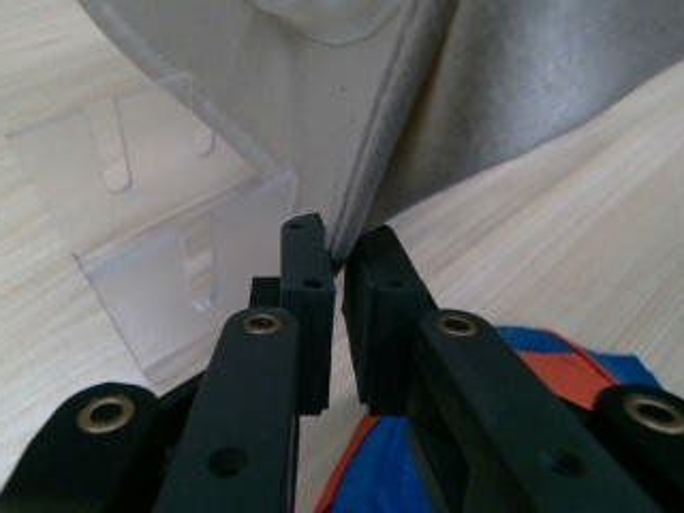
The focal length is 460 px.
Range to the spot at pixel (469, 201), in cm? 23.6 centimeters
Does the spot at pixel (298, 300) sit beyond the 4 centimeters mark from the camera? Yes
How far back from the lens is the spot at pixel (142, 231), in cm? 19.3 centimeters
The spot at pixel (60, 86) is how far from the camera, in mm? 250 millimeters
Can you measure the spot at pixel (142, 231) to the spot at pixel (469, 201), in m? 0.156 meters
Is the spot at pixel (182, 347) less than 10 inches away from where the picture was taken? Yes
